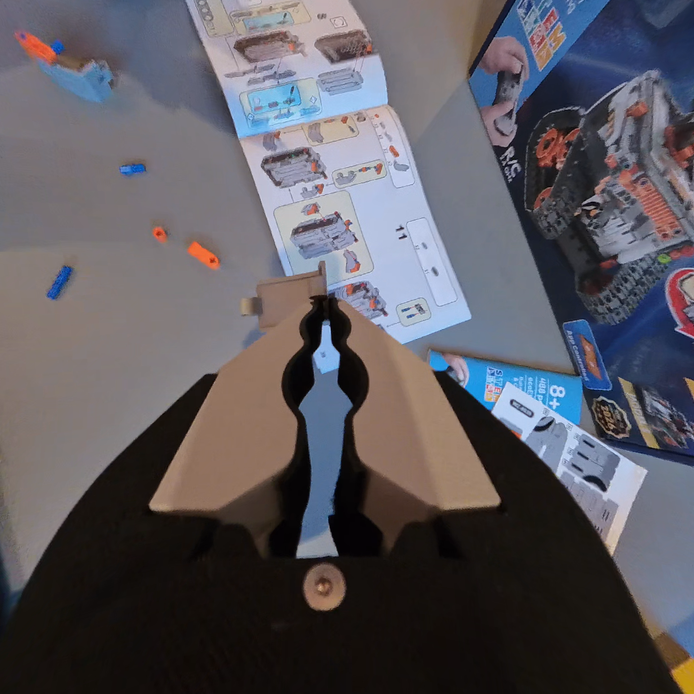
**Question:** is the surface at x=209, y=33 closer than 5 inches to the camera
**Answer:** no

**Question:** Depth of the surface at x=631, y=555 from the viewer in inches?
**Answer:** About 11.4 inches.

**Question:** What's the 3D distance the surface at x=209, y=33 to the surface at x=251, y=197 in inches?
**Answer:** The distance is about 5.1 inches.

**Question:** Please compute the straight-line distance between the surface at x=212, y=248 and the surface at x=98, y=62. (in inches)
**Answer:** They're about 5.8 inches apart.

**Question:** Would you say the surface at x=489, y=143 sits under 4.8 inches away from the camera?
**Answer:** no

**Question:** From where this photo was taken, how far away is the surface at x=212, y=248 in inches?
**Answer:** It's roughly 10.0 inches from the lens.

